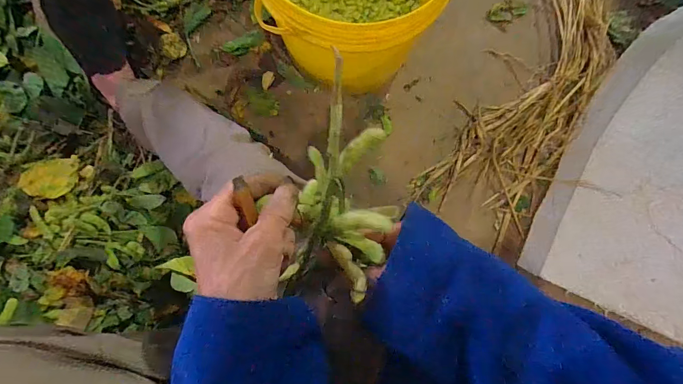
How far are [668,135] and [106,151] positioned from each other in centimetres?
93.3

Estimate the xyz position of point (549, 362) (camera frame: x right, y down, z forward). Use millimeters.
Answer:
(147, 121, 265)

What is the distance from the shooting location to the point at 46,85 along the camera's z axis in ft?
1.990

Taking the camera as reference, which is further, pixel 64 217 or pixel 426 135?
pixel 426 135

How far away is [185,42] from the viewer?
0.659m

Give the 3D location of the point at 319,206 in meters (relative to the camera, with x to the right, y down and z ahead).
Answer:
(-0.018, 0.012, 0.303)

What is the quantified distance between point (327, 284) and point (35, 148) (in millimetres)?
508

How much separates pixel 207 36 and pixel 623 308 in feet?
2.824

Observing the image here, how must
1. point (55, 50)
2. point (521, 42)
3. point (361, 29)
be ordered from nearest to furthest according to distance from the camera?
1. point (361, 29)
2. point (55, 50)
3. point (521, 42)

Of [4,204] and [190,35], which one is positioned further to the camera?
[190,35]

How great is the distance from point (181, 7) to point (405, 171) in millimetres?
485

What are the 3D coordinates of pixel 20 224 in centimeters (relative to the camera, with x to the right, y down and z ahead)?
(-43.0, 4.4, 50.0)

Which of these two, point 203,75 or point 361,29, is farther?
point 203,75

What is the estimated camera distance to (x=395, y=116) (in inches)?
26.47

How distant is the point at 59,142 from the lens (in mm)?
576

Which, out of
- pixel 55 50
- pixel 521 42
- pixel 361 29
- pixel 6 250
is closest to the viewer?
pixel 361 29

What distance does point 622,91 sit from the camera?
0.618 metres

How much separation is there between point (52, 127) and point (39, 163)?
6.4 centimetres

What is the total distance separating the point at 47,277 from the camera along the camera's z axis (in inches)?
19.61

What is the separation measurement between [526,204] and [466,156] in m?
0.131

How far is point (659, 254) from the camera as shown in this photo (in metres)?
0.643

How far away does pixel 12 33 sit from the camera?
0.628 meters

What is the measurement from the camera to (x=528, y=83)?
0.667 metres
